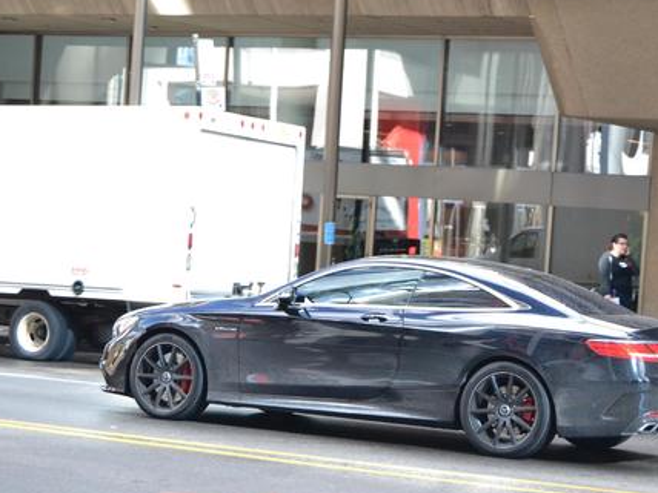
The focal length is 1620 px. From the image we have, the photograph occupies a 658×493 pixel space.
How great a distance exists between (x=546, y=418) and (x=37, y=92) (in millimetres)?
24879

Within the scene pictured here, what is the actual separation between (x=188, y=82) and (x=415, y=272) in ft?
68.6

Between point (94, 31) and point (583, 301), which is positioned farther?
point (94, 31)

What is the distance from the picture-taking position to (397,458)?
1152 cm

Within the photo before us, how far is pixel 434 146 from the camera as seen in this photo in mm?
30055

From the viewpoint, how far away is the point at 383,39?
30669 millimetres

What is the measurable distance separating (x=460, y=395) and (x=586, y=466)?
1038 mm

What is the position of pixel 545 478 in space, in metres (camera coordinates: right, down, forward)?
(1.45, 1.56, 10.83)

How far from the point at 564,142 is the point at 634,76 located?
4.95 metres

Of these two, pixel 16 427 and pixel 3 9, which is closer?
pixel 16 427

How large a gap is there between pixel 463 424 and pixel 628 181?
56.5 feet

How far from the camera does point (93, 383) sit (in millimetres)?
16424

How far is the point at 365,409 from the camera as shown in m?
12.1

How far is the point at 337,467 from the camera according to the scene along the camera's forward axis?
10858 millimetres

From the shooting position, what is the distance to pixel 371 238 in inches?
1200

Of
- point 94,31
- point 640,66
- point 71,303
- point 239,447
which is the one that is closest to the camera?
point 239,447

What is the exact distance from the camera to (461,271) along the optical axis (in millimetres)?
12237

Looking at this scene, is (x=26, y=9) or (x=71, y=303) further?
(x=26, y=9)

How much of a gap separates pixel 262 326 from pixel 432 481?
8.59 feet

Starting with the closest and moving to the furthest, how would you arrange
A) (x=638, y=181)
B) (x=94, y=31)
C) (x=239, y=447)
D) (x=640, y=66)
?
(x=239, y=447)
(x=640, y=66)
(x=638, y=181)
(x=94, y=31)

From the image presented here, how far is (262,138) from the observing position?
1902cm

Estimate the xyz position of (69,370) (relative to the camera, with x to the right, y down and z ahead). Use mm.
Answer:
(-2875, 1383, 18076)

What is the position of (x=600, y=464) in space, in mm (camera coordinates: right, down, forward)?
(1984, 1596, 11814)
